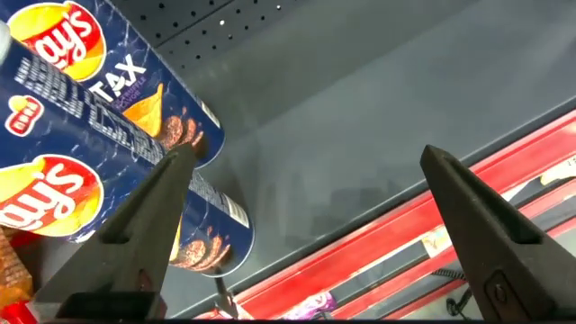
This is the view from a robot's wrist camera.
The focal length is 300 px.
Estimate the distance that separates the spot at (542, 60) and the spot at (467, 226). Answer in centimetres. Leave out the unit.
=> 25.4
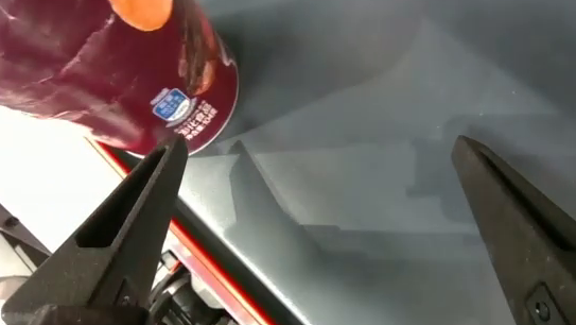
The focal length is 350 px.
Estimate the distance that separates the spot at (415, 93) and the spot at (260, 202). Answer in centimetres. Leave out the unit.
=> 8.2
